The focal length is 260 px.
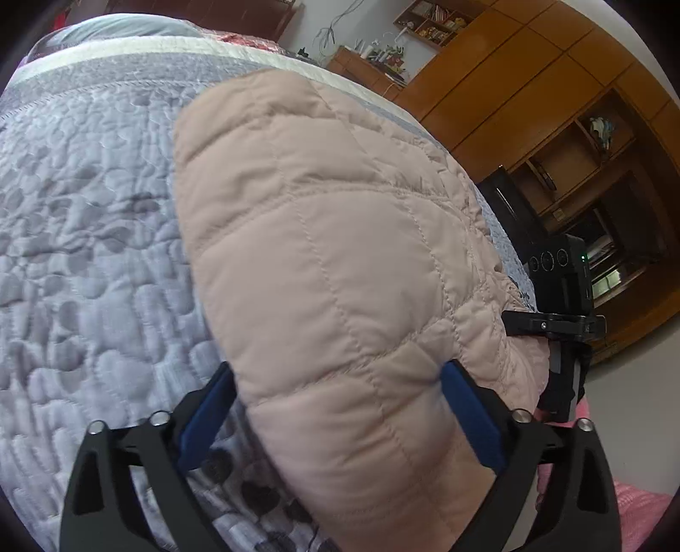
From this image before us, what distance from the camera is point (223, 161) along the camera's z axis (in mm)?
97

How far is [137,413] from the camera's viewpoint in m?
0.079

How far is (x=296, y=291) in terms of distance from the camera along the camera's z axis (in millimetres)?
85

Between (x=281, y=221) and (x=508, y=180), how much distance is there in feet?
4.098

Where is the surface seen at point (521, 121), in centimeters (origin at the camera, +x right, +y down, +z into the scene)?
(113.4, -104.1, 106.3)

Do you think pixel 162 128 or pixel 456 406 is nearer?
pixel 456 406

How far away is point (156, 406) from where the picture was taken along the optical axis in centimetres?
8.6

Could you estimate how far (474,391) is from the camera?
0.255 feet

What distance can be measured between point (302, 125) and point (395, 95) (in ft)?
7.433

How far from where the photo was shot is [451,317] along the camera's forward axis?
10.7 centimetres

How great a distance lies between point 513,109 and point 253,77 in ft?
5.939

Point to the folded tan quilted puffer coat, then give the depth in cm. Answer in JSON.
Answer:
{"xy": [340, 263], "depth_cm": 9.0}

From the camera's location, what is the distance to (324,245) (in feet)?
0.296

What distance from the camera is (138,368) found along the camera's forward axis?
8.8 cm

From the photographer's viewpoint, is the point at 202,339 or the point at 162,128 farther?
the point at 162,128

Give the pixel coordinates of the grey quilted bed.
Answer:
[84, 255]

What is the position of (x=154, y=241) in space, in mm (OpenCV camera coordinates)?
(-103, -27, 118)

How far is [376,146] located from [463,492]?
0.190 m

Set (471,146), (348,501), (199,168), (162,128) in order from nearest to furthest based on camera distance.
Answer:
1. (348,501)
2. (199,168)
3. (162,128)
4. (471,146)
